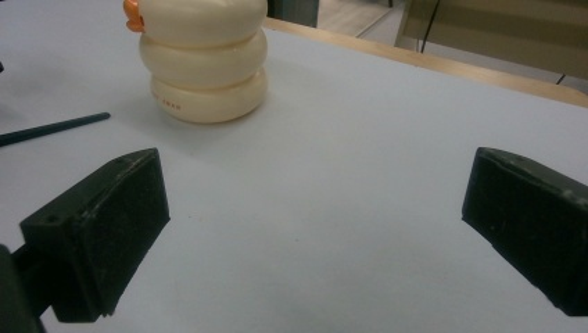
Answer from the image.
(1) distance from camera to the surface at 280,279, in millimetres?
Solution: About 159 mm.
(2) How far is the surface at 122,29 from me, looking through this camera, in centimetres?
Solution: It's 41.1 cm away.
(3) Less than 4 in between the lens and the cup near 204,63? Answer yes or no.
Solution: No
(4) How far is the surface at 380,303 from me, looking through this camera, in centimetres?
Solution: Roughly 15.1 cm.
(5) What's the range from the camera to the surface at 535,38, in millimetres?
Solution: About 1227 mm from the camera.
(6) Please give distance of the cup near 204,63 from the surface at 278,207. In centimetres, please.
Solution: approx 11.7 cm
